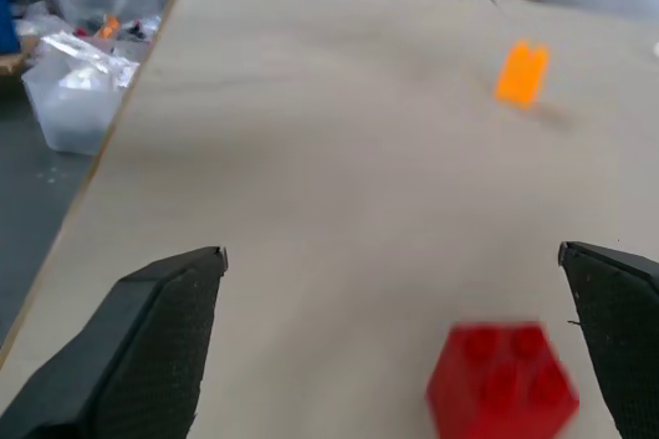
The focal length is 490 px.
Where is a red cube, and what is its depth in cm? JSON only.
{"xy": [500, 394], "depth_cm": 14.2}
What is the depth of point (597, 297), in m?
0.09
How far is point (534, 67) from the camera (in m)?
0.39
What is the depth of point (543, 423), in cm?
14.6
